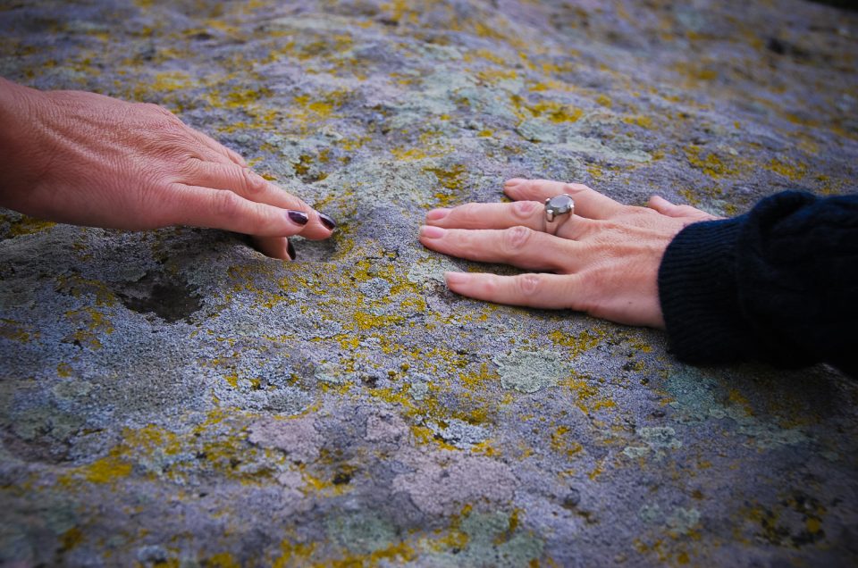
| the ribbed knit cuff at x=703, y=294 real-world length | 0.085 m |
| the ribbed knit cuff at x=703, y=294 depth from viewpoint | 0.446 m |
